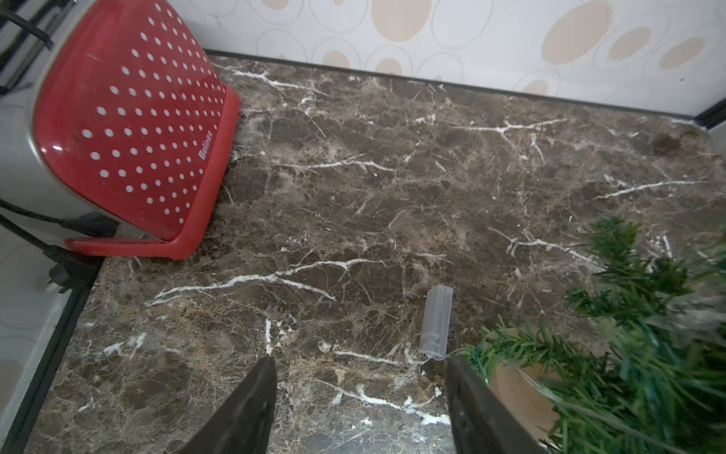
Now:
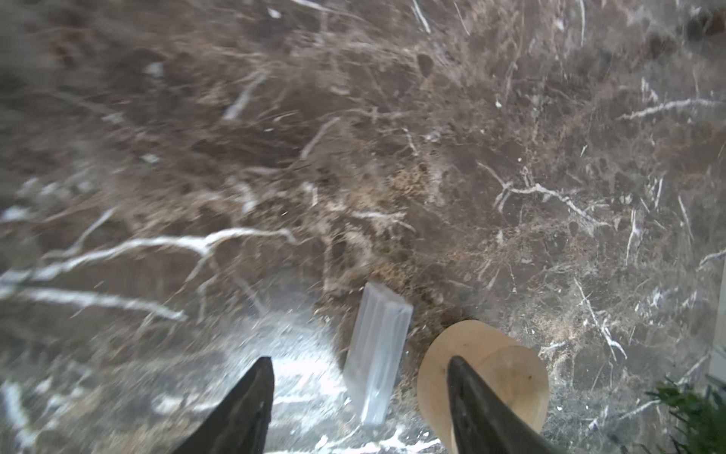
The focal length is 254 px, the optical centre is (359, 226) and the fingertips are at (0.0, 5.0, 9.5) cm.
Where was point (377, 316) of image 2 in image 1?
[434, 295]
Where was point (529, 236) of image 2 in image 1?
[542, 273]
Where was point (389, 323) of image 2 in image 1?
[440, 296]
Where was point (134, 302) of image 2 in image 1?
[316, 289]
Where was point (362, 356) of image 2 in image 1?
[427, 325]
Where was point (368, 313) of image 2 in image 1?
[430, 298]
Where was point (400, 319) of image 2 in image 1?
[446, 294]
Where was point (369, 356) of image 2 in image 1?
[430, 320]
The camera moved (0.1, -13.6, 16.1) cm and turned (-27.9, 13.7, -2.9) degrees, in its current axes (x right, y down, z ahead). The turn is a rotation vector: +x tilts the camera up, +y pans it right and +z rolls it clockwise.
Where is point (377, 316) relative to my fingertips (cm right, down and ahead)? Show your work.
Same point in image 1: (434, 295)
Lens distortion: small
Corrected for the turn = (434, 295) rotated by (27.9, -13.7, 2.9) degrees = (369, 170)
Parallax in y = 170 - 316 = -146 px
Pixels from centre = 170 - 226 = -56 px
Depth = (focal length · move down - pixels from centre · move ahead) / parallax = (254 · (-13.6) - (-56) · 16.1) / (-146) = (-3454.4 - (-901.6)) / (-146) = -2552.8 / (-146) = 17.5 cm
Right of the camera ≈ 1.2 cm
Down from the camera ≈ 5.8 cm
From the fingertips = (right, down, depth) - fingertips = (1.2, 5.8, 17.5) - (0.0, 5.0, 9.5) = (1.2, 0.8, 8.0) cm
If I closed now, would that point be between the fingertips? no
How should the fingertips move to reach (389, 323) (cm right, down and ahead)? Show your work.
Same point in image 1: (440, 296)
Lens distortion: small
Corrected for the turn = (440, 296) rotated by (27.9, -13.7, 2.9) degrees = (375, 171)
Parallax in y = 171 - 323 = -152 px
Pixels from centre = 171 - 226 = -55 px
Depth = (focal length · move down - pixels from centre · move ahead) / parallax = (254 · (-13.6) - (-55) · 16.1) / (-152) = (-3454.4 - (-885.5)) / (-152) = -2568.9 / (-152) = 16.9 cm
Right of the camera ≈ 1.9 cm
Down from the camera ≈ 6.0 cm
From the fingertips = (right, down, depth) - fingertips = (1.9, 6.0, 16.9) - (0.0, 5.0, 9.5) = (1.9, 1.0, 7.4) cm
If I closed now, would that point be between the fingertips? no
